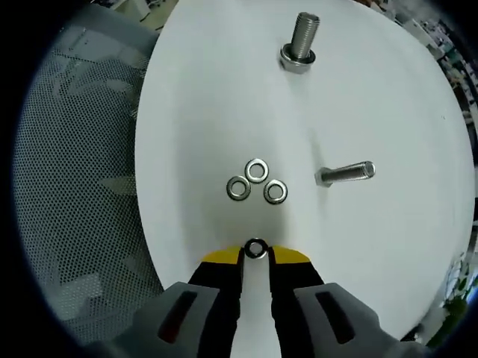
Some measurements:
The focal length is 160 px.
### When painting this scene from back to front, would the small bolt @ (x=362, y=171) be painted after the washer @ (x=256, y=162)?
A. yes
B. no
A

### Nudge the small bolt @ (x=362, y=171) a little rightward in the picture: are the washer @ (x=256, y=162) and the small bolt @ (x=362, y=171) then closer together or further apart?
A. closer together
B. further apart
B

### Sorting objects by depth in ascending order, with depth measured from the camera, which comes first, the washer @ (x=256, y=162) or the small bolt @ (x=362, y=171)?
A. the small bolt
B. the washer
A

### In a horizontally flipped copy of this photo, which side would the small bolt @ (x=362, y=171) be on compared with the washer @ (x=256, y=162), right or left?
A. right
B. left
B

